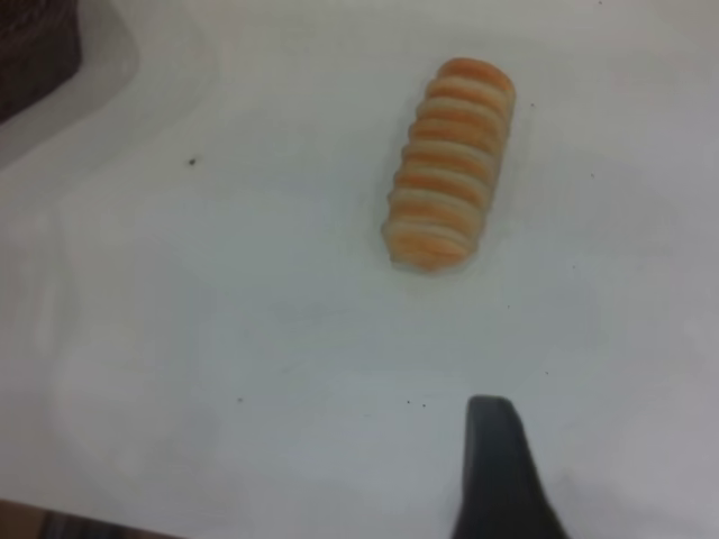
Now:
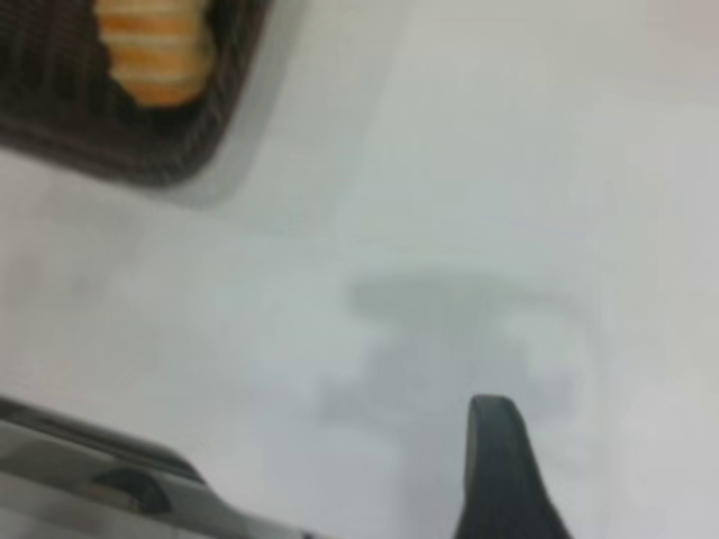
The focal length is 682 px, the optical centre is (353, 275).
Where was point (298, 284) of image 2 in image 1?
[304, 341]
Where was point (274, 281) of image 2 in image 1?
[281, 341]
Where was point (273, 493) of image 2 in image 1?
out of view
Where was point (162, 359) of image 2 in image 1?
[177, 437]
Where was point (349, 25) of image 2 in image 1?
[323, 103]
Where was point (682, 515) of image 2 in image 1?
out of view
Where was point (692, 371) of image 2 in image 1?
out of view
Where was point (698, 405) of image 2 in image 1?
out of view
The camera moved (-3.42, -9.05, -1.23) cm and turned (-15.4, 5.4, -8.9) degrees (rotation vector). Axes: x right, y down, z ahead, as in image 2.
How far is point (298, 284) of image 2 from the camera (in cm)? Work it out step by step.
Same point in image 1: (304, 341)
Lens distortion: small
Without the rotation = (304, 341) rotated by (15.4, -5.4, 8.9) degrees = (242, 143)
Parallax in y = 143 - 284 = -141 px
Pixels from centre = 143 - 275 = -132 px
Depth = (focal length * move down - pixels from centre * move ahead) / parallax = (682 * (-9.05) - (-132) * (-1.23)) / (-141) = (-6172.1 - 162.36) / (-141) = -6334.46 / (-141) = 44.9 cm
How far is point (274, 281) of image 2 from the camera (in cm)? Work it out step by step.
Same point in image 1: (281, 341)
Lens distortion: small
Without the rotation = (281, 341) rotated by (15.4, -5.4, 8.9) degrees = (219, 139)
Parallax in y = 139 - 281 = -142 px
Pixels from centre = 139 - 275 = -136 px
Depth = (focal length * move down - pixels from centre * move ahead) / parallax = (682 * (-9.05) - (-136) * (-1.23)) / (-142) = (-6172.1 - 167.28) / (-142) = -6339.38 / (-142) = 44.6 cm
